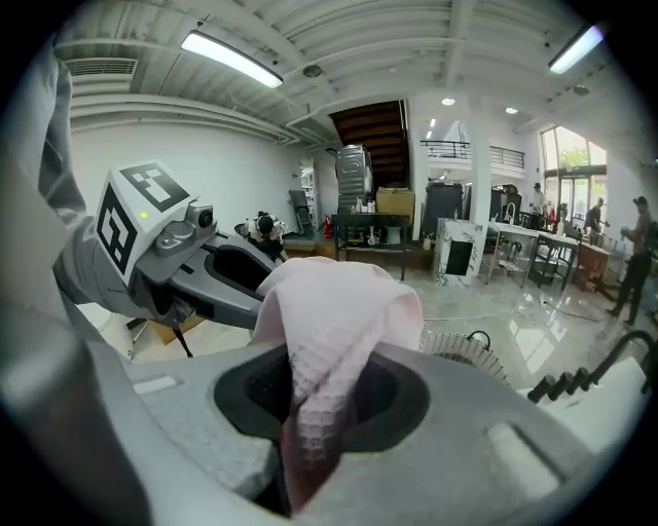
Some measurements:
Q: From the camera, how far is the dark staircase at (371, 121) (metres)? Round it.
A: 2.2
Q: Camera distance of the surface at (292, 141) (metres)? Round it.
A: 2.9
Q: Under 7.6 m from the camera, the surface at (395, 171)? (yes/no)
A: yes
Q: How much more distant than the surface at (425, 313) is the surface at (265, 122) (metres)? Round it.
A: 0.8
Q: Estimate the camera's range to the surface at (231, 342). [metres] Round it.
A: 1.1
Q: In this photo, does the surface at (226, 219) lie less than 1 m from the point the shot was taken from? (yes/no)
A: no
